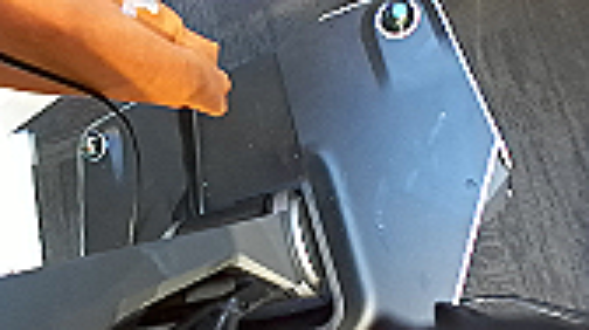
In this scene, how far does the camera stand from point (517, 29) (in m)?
0.59

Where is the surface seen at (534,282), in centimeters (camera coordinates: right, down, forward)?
(45.8, 21.2, 55.9)

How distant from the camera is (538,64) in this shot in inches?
22.56

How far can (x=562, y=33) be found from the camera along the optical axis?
22.10 inches

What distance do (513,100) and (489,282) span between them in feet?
1.16

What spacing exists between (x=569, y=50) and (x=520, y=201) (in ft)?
0.95

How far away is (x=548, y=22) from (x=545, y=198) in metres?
0.33

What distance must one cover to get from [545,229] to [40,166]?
1254mm

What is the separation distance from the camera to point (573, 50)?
1.820 ft

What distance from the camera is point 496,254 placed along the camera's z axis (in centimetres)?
58.2

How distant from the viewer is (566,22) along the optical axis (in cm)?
56.0

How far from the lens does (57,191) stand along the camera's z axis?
2.837 feet

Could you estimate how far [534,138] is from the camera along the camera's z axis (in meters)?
0.57

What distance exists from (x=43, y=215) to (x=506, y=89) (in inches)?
47.34

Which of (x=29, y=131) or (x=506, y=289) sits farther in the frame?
(x=29, y=131)

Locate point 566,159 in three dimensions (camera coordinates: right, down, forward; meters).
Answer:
(0.511, -0.015, 0.553)

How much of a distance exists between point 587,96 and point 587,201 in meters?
0.19

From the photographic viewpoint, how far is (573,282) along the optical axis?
1.773 feet

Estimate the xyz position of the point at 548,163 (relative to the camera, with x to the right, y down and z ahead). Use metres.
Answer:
(0.486, -0.008, 0.562)

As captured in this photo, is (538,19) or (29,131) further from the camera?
(29,131)

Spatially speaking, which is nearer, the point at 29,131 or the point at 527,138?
the point at 527,138
